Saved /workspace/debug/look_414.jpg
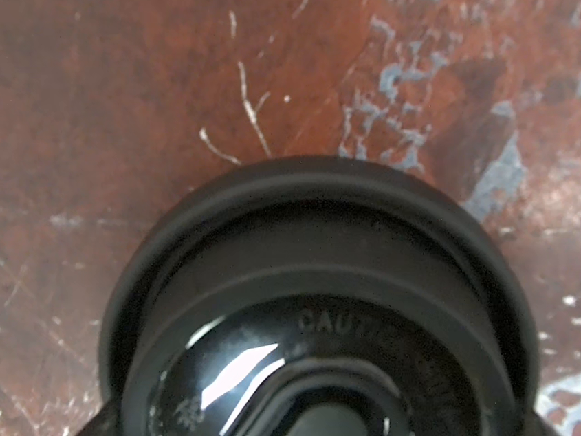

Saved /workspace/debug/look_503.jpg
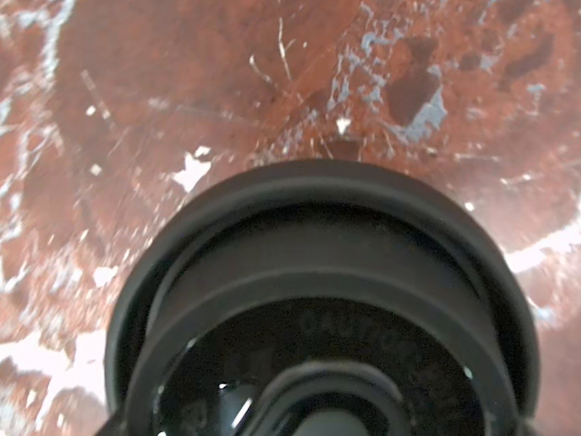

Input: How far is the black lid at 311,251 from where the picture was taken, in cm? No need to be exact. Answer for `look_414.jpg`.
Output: About 8 cm.
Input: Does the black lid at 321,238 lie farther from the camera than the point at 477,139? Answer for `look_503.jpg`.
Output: No.
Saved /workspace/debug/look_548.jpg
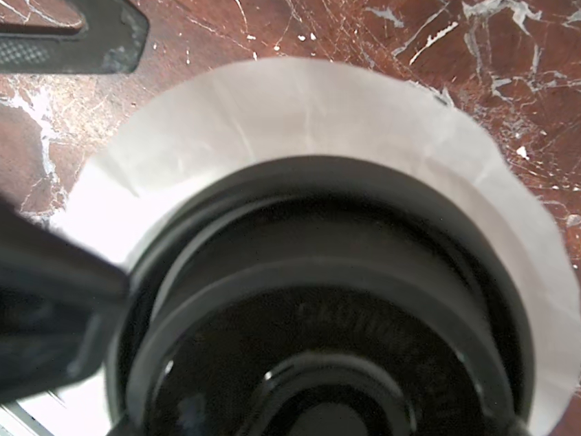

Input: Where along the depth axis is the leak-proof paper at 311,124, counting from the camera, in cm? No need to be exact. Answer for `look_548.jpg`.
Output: About 9 cm.
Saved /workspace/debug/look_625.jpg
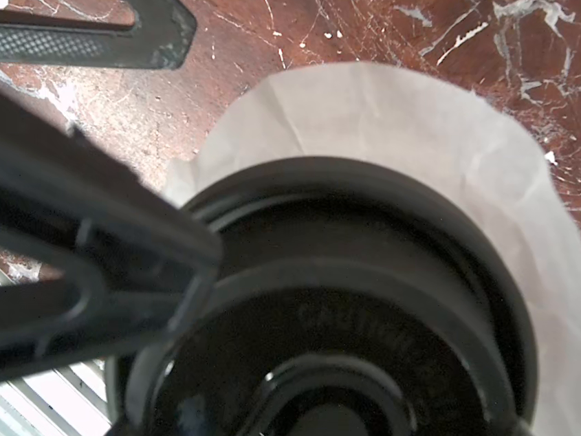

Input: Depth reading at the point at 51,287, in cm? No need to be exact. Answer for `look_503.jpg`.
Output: About 18 cm.
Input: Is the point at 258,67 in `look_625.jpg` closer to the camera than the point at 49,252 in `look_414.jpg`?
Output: No.
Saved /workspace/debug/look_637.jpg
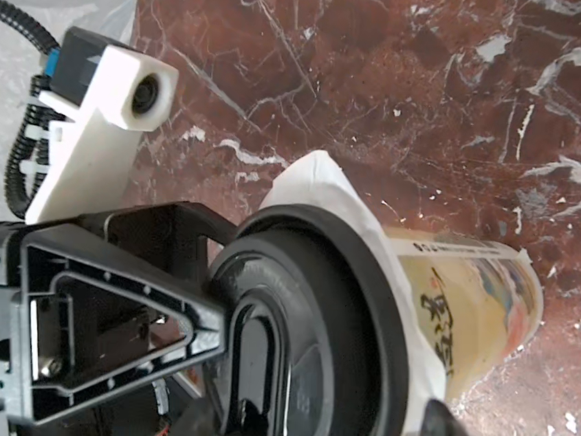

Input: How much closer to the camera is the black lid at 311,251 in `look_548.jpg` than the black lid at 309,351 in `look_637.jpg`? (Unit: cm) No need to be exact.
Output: 6 cm.
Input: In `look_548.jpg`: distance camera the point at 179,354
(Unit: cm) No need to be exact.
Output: About 8 cm.
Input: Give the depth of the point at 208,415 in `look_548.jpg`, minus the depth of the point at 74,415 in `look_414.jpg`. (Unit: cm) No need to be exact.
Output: -3 cm.
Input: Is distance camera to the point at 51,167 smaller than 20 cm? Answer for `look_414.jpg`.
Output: Yes.
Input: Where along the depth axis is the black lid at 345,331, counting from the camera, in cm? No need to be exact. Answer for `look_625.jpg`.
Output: About 8 cm.
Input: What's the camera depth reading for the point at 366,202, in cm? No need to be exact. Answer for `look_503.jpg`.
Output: About 8 cm.
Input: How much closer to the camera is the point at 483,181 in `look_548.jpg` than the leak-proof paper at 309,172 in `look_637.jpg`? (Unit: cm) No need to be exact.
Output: 8 cm.
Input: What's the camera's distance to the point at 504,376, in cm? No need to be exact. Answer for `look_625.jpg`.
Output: About 8 cm.
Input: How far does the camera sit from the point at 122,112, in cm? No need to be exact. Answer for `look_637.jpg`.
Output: About 20 cm.
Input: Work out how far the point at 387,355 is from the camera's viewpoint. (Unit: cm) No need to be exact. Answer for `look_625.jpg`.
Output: About 8 cm.
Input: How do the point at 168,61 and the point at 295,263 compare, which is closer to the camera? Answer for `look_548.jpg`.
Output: The point at 295,263.
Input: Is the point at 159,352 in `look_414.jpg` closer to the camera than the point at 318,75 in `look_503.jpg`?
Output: Yes.
